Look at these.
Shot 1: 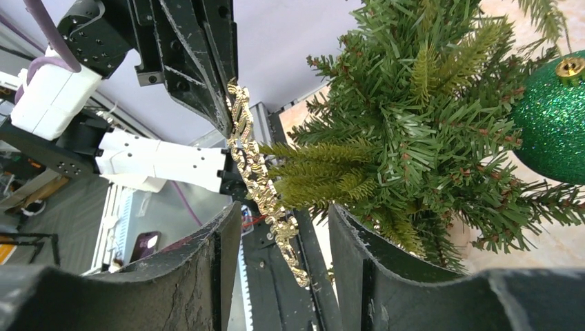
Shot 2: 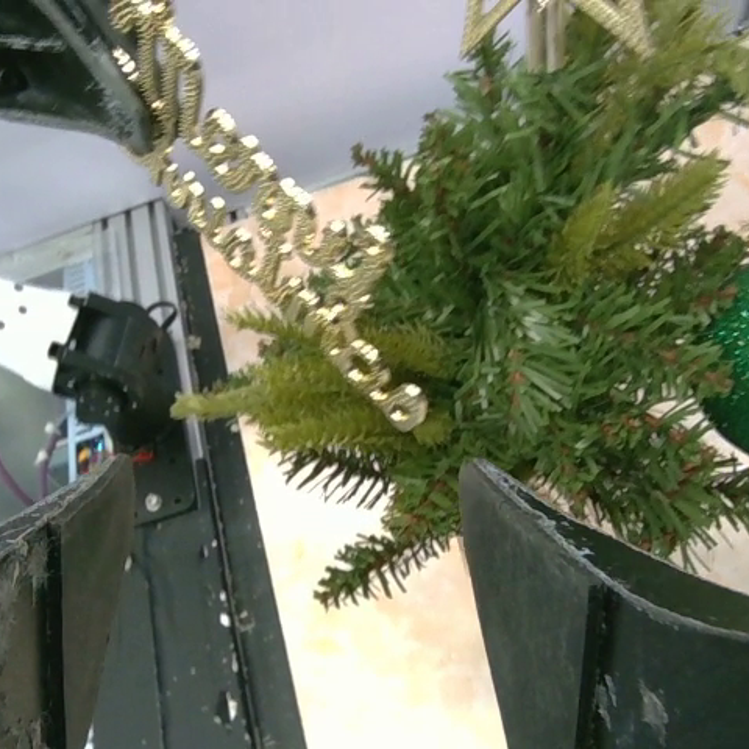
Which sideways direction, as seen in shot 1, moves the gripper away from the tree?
left
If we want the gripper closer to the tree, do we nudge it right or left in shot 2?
right
